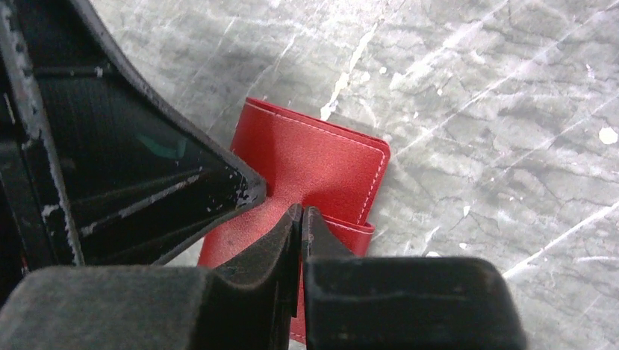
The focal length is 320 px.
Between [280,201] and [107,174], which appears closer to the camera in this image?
[107,174]

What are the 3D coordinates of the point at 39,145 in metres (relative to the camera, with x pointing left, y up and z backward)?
(0.058, 0.006, -0.070)

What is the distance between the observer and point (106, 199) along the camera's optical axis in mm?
95

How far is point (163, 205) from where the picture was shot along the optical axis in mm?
110

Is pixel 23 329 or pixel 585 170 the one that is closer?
pixel 23 329

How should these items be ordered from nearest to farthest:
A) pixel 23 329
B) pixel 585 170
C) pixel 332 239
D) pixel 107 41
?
pixel 23 329 → pixel 107 41 → pixel 332 239 → pixel 585 170

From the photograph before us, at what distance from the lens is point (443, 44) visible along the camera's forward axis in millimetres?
150

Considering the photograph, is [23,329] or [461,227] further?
[461,227]

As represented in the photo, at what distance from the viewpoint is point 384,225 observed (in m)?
0.164

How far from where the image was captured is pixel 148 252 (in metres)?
0.109

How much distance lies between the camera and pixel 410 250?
0.535 feet

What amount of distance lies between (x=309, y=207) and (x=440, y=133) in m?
0.073

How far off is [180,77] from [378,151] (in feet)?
0.376

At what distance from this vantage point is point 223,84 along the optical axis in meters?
0.173

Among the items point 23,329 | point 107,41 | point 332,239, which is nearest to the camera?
point 23,329

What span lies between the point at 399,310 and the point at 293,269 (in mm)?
76

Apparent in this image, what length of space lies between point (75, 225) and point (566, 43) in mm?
197

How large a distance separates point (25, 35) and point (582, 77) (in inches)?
7.68

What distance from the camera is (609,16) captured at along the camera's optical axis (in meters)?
0.136

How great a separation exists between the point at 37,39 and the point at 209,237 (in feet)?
0.390

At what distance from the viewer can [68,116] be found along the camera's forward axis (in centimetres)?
8.0

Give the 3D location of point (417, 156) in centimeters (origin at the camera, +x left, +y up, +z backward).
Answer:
(-5.3, 0.9, -15.8)

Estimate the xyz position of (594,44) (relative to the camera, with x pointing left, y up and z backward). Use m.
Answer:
(-0.125, 0.057, -0.138)
